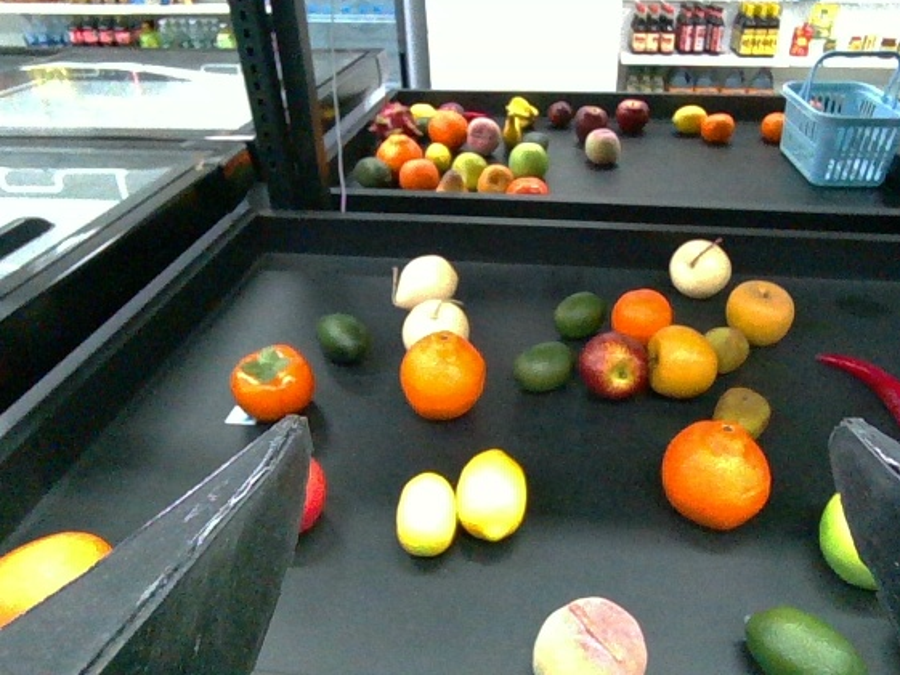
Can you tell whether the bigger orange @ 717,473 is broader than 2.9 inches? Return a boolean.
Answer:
True
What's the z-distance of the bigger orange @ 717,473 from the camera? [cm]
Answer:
59.2
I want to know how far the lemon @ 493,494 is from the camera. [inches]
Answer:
23.3
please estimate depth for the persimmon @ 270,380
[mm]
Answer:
718
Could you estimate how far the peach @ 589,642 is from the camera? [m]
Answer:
0.461
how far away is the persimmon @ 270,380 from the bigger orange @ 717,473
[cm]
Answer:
48.6
